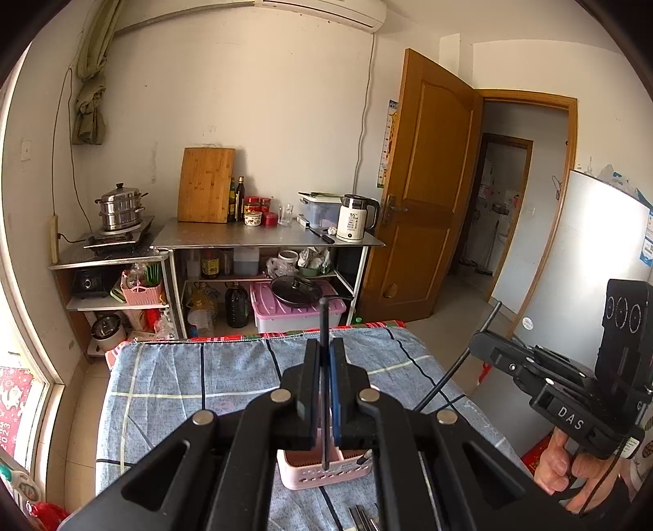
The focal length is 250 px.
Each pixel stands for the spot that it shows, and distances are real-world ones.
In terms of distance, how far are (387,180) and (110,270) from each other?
160.9 centimetres

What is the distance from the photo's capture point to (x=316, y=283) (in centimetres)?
162.1

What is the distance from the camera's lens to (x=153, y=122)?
0.975 metres

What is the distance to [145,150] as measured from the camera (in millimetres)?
1036

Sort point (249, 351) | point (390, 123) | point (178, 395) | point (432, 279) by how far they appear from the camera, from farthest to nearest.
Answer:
1. point (432, 279)
2. point (390, 123)
3. point (249, 351)
4. point (178, 395)

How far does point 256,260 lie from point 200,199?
0.501 metres

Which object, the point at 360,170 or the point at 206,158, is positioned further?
the point at 360,170

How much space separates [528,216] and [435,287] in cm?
150.9

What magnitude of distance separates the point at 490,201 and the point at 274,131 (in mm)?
3334

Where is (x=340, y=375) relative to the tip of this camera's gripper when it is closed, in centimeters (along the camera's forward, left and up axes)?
(-4.0, -0.7, -0.1)

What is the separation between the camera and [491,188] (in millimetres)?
2945

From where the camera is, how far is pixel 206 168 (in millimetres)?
1208

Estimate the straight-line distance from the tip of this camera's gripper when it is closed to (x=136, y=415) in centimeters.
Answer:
44.4

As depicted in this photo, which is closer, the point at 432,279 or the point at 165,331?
the point at 165,331

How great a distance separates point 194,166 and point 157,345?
3.648 ft

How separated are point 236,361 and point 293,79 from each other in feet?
5.045

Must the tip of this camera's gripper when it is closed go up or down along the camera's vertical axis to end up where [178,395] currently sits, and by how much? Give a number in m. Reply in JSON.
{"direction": "down", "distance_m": 0.187}

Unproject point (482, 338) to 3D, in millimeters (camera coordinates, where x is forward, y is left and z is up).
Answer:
(150, -113, -41)

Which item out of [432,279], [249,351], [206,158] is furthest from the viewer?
[432,279]

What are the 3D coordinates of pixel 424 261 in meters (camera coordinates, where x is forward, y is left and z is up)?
(1.731, -0.744, 0.144)

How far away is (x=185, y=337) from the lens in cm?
121.3

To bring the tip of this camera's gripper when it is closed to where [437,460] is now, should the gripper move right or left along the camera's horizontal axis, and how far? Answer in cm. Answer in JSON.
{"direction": "right", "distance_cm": 3.4}

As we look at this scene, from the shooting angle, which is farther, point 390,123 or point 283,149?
point 390,123

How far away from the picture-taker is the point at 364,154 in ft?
5.092

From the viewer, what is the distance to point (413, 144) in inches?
49.36

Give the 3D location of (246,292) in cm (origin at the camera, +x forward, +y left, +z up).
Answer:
(157.8, 49.4, -7.3)

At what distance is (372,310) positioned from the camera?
1.748 metres
